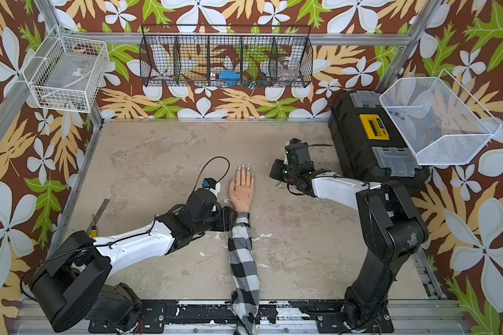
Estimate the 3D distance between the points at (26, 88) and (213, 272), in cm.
73.8
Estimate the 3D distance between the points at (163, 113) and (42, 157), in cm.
51.7
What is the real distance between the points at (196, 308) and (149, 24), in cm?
89.0
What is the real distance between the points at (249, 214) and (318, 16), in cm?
68.5
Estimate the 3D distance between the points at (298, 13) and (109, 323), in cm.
104.7
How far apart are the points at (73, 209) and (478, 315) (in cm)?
123.2
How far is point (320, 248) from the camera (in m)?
0.888
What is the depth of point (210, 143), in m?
1.163
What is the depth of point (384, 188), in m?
0.557
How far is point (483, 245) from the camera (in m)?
0.700
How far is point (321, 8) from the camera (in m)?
0.889
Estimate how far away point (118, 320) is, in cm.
62.3
